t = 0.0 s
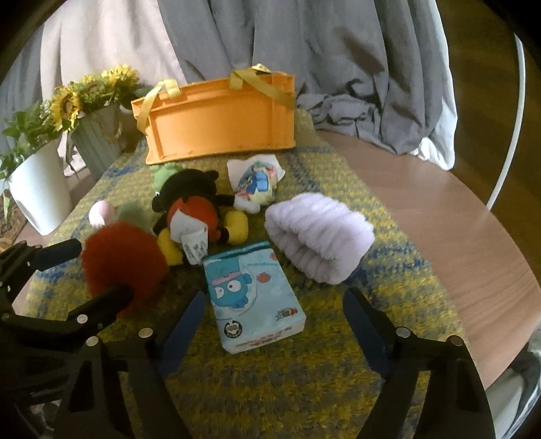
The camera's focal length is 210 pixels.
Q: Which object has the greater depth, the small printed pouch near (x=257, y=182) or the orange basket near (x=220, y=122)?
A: the orange basket
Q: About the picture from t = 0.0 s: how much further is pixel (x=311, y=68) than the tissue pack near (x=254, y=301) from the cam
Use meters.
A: 0.309 m
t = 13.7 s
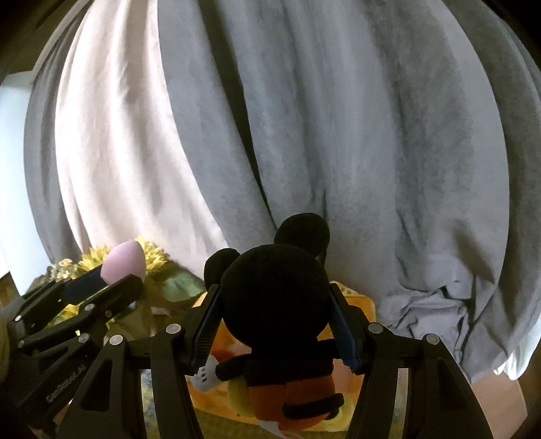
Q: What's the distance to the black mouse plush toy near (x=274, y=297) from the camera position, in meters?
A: 0.096 m
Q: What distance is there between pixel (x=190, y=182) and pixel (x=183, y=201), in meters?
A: 0.041 m
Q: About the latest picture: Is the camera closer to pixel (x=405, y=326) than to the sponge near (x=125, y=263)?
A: nope
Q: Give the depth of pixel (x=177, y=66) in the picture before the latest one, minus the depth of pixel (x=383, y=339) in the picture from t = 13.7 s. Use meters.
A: 0.334 m
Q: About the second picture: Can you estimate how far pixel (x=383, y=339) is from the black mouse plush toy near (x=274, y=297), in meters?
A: 0.054 m
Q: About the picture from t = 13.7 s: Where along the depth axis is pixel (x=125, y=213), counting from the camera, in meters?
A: 0.374 m
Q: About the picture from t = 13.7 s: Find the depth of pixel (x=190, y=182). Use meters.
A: 0.392 m
